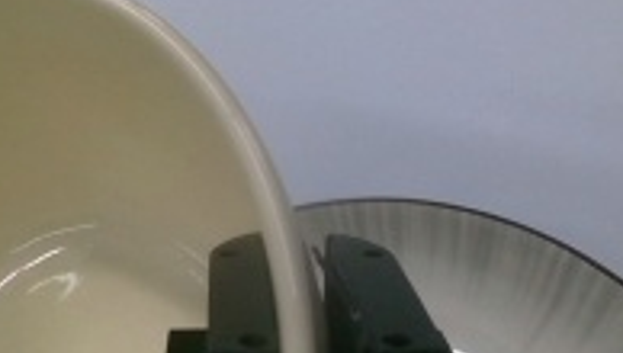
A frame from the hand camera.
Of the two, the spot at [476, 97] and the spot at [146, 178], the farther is the spot at [476, 97].
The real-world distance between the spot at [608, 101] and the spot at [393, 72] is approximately seventy-five millimetres.
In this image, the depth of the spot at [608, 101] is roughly two hundred forty-one millimetres.
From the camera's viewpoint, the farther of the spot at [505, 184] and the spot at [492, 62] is the spot at [492, 62].
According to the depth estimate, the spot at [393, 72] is two hundred seventy-four millimetres from the camera.
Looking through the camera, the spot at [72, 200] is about one hundred thirty-nine millimetres away.
